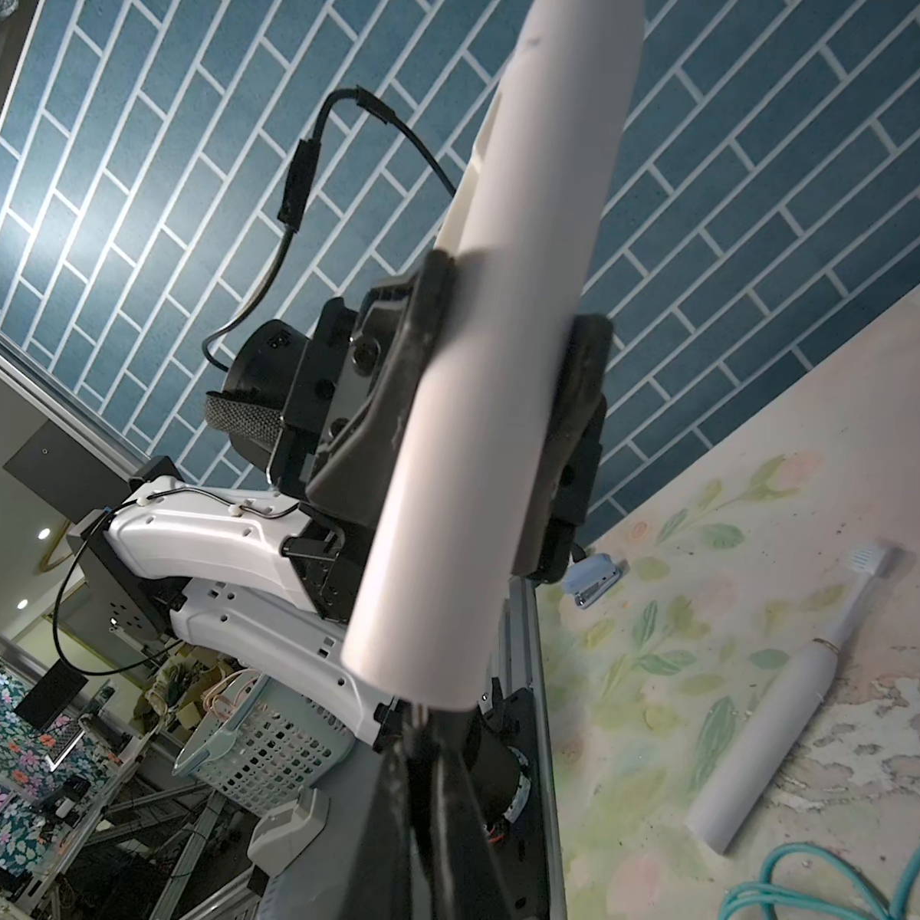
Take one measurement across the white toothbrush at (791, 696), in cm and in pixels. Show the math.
Physical span ≈ 22.1 cm
Endpoints: (701, 840), (889, 544)
Span in pixels = √((889 - 701)² + (840 - 544)²) = 351 px
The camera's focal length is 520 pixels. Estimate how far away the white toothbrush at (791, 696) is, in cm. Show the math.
Distance = focal length · physical span / span in pixels = 520 · 22.1 / 351 = 32.7 cm
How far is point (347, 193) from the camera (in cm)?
56.5
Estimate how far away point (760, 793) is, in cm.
31.0
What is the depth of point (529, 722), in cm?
49.4
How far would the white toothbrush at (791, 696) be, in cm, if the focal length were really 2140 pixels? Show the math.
Distance = focal length · physical span / span in pixels = 2140 · 22.1 / 351 = 134.7 cm
